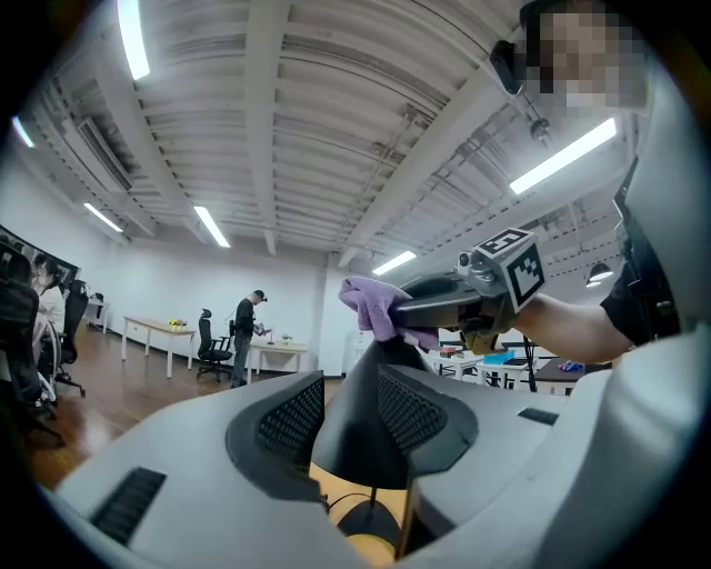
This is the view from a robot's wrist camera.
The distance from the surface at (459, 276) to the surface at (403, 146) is 1.94 meters.
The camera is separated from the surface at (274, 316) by 3.36 meters.
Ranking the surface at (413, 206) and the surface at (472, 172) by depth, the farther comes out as the surface at (413, 206).
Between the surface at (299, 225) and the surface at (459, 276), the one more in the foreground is the surface at (459, 276).
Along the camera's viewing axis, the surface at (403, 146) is 1.44 meters out.
